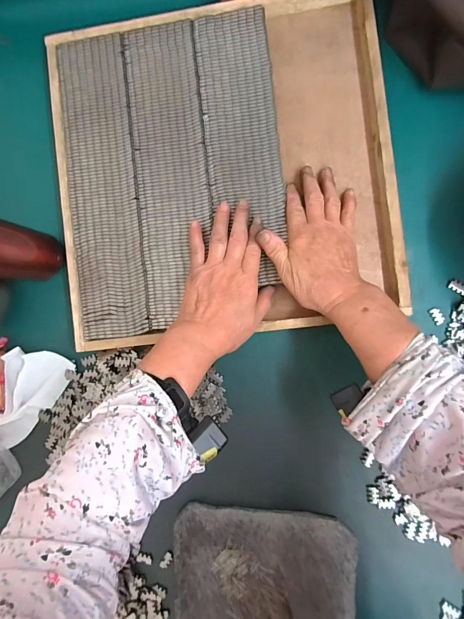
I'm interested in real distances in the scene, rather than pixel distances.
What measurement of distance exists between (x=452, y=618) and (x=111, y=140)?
695 millimetres

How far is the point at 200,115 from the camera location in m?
0.396

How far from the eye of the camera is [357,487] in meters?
0.410

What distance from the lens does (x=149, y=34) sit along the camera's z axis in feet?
1.314

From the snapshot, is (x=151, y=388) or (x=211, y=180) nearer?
(x=151, y=388)

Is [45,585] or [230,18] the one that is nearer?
[45,585]

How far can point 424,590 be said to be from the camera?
0.401 m

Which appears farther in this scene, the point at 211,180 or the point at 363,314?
the point at 211,180

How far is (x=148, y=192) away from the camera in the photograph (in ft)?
1.329

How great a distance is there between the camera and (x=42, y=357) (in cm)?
44.0

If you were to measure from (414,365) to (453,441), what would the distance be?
0.060m

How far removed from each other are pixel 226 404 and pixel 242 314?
0.436 ft

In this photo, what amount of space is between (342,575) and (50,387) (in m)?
0.428

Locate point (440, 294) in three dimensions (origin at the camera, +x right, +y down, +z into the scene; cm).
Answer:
(25.0, -1.8, 39.5)

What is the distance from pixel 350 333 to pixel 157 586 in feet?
1.334

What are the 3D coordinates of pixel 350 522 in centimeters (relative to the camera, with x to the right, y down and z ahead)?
(14.6, 26.0, 41.4)

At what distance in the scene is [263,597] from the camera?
1.354ft

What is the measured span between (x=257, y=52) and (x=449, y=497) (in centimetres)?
48.7

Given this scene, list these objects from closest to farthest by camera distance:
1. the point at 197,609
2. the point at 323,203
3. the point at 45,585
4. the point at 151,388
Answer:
1. the point at 45,585
2. the point at 151,388
3. the point at 323,203
4. the point at 197,609

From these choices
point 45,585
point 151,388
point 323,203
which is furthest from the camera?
point 323,203

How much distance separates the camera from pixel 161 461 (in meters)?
0.288

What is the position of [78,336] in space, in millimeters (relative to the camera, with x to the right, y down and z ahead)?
(-190, 32, 416)

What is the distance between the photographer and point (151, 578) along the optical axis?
435 millimetres
